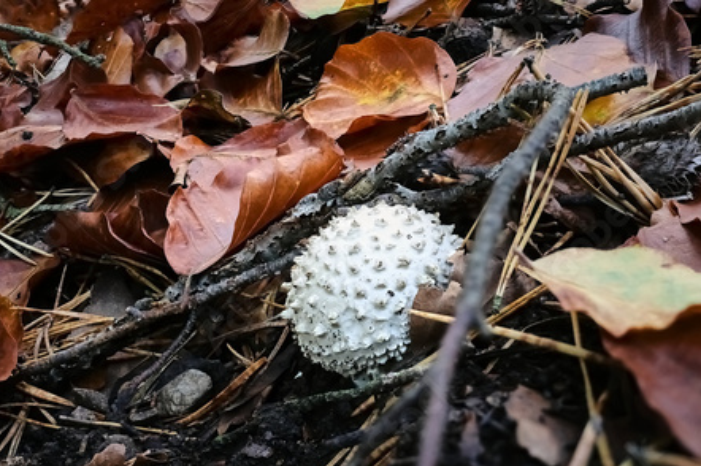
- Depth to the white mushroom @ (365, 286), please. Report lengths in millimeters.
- Depth: 287 millimeters.
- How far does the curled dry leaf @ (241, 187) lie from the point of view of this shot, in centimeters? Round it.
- 33 centimeters or so.
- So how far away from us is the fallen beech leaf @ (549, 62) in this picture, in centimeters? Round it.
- I'd say 33 centimeters.
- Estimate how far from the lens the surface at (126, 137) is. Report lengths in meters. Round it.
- I'd estimate 0.37 meters.
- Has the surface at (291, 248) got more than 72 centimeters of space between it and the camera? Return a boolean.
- false
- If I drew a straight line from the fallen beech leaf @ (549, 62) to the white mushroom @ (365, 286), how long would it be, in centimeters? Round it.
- That's roughly 11 centimeters.
